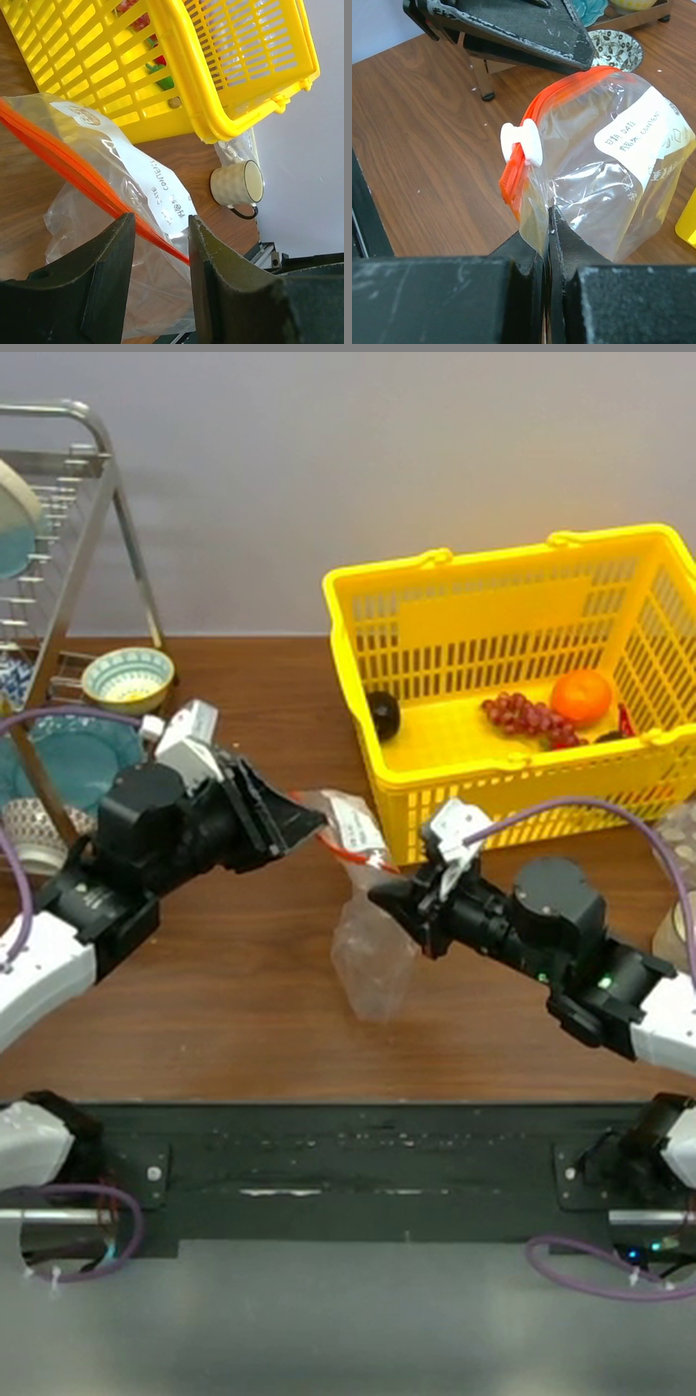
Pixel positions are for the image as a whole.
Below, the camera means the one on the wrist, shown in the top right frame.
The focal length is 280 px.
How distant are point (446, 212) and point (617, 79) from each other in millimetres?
286

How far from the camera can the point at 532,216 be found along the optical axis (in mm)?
117

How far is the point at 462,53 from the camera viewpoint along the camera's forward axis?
0.561 meters

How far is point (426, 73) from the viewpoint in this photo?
545 mm

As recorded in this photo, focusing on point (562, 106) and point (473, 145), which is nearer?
point (562, 106)

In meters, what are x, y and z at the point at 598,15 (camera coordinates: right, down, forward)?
(0.125, -0.261, 0.460)

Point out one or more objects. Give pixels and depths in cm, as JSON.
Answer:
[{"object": "patterned bowl", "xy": [616, 48], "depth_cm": 46.0}, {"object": "red-orange zipper", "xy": [565, 84], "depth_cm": 16.1}]

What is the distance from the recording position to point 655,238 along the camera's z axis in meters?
0.323

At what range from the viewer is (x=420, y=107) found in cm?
50.0

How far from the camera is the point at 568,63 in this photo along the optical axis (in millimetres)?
148

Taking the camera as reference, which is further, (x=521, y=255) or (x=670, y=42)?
(x=670, y=42)

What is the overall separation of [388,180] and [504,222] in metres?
0.190

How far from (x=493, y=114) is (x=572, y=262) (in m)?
0.414

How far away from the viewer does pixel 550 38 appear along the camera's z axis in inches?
5.67

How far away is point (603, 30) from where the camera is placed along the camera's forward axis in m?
0.451

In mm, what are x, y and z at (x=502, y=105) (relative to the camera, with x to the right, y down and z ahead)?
(-34, -111, 474)

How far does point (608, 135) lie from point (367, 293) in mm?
157

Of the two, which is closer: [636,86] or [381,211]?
[636,86]
